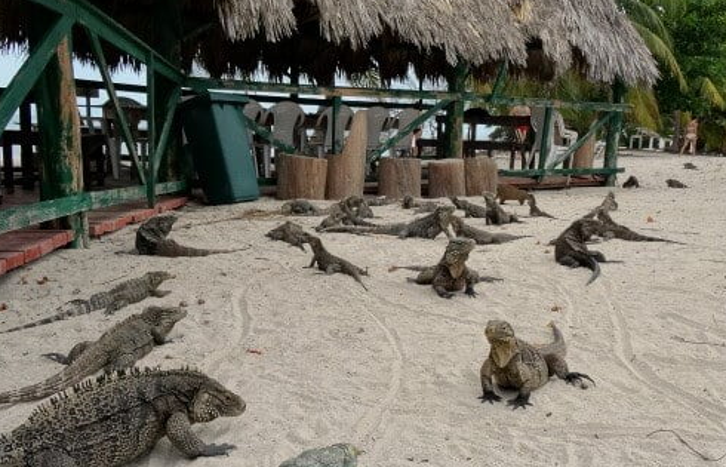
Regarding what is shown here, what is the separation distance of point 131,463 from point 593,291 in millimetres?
3801

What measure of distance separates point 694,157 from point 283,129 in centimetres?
1913

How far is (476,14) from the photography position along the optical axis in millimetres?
11800

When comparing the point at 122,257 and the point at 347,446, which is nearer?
the point at 347,446

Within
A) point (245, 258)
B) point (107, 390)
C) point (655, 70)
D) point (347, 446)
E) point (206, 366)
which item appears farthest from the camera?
point (655, 70)

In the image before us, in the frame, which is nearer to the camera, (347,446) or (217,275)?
(347,446)

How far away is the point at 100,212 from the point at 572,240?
17.5 feet

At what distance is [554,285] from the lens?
5680 millimetres

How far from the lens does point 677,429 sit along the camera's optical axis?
3.12 meters

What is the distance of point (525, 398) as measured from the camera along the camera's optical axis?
345 cm

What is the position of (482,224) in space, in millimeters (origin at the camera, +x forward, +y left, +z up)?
(8761, -1485, 110)

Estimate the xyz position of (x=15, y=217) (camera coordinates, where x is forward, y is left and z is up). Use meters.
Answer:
(5.29, 2.46, 0.11)

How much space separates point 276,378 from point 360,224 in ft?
15.2

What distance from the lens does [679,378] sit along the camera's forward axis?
3737 millimetres

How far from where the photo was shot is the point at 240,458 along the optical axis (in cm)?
289

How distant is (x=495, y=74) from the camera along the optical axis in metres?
14.1

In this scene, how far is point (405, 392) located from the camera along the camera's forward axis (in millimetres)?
3583

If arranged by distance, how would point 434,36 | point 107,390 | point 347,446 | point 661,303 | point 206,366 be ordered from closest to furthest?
point 347,446
point 107,390
point 206,366
point 661,303
point 434,36

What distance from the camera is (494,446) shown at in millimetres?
2989

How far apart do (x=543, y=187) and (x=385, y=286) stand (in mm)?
9252

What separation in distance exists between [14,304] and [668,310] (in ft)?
14.9

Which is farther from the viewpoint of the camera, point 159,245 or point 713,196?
point 713,196

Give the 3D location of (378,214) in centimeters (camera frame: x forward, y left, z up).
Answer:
(962, -22, 26)
